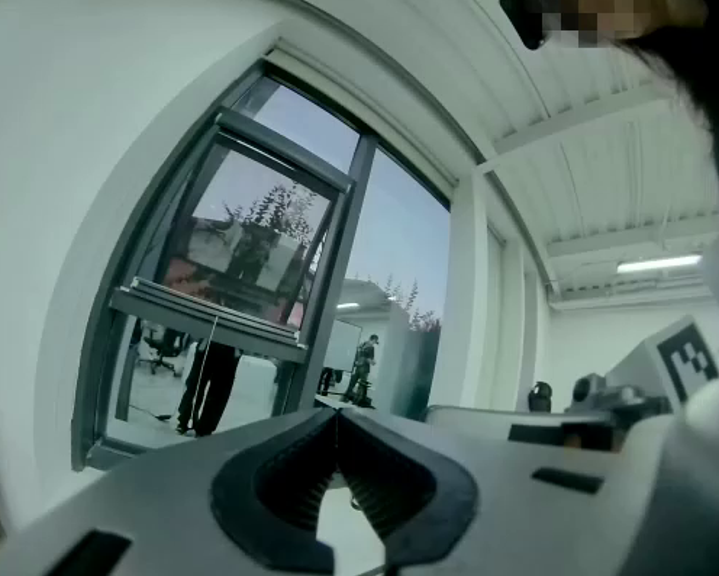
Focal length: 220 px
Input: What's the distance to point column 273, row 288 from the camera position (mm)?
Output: About 827 millimeters
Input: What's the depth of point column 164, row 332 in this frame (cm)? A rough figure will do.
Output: About 64 centimeters
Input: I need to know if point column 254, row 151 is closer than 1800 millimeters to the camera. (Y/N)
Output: Y
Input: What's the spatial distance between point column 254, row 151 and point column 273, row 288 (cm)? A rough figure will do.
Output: About 62 centimeters
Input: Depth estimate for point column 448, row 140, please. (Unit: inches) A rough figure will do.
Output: About 53 inches
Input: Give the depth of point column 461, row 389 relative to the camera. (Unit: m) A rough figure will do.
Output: About 1.10 meters
